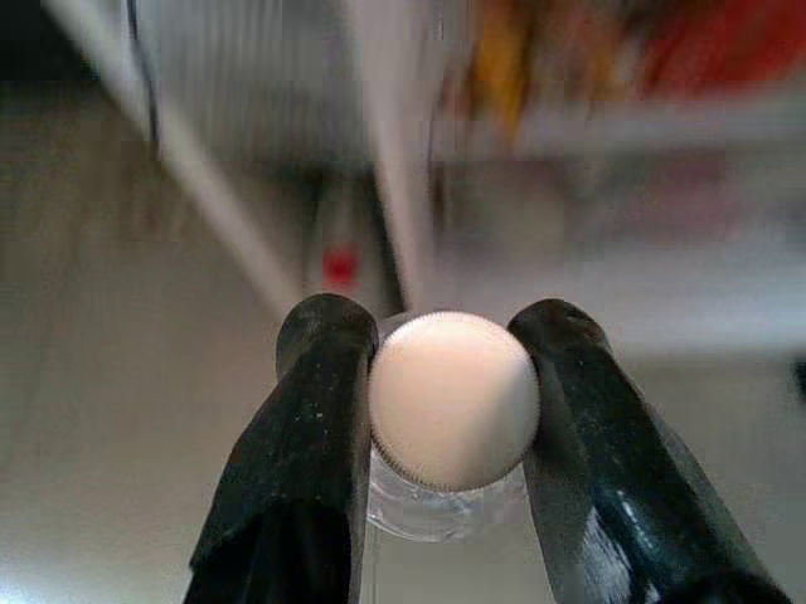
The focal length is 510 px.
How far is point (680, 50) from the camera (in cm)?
45.6
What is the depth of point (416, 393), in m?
0.081
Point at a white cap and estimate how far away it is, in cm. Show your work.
Location: (455, 399)
Edge pixels: (454, 312), (454, 490)
Apparent size = 490 − 312 = 178 px
Physical size ≈ 2.8 cm
Depth = focal length × physical size ÷ apparent size = 510 × 2.8 ÷ 178 = 8.0 cm
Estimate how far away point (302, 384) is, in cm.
7.0
